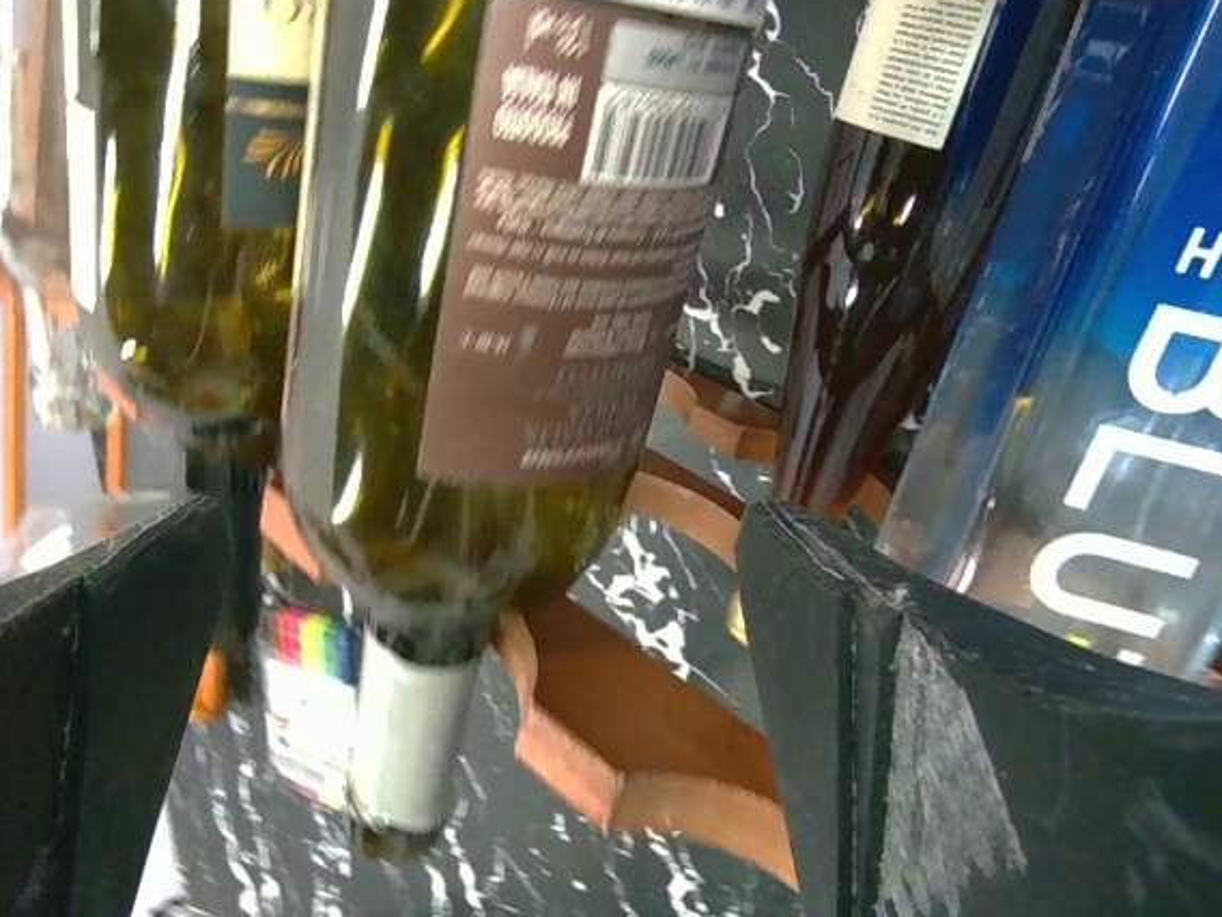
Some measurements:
Q: real length of the brown label near column 603, row 78? Use a full sentence.
A: A ruler laid along the brown label near column 603, row 78 would read about 3.0 inches.
